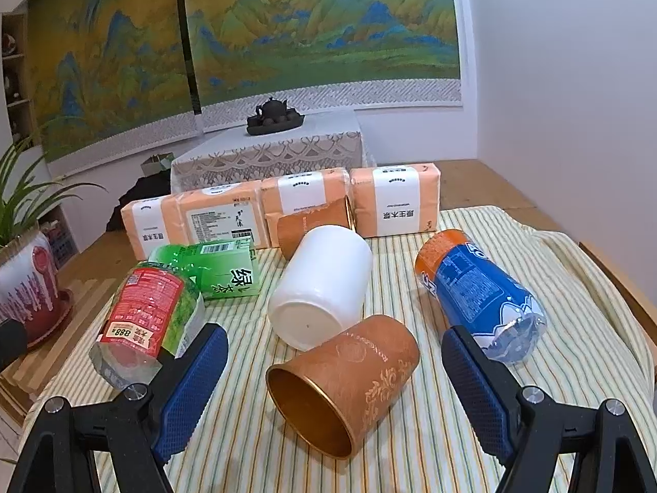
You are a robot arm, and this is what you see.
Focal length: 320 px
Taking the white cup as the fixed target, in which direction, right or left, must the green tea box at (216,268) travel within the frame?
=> Right.
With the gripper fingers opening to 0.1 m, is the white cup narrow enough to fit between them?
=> Yes.
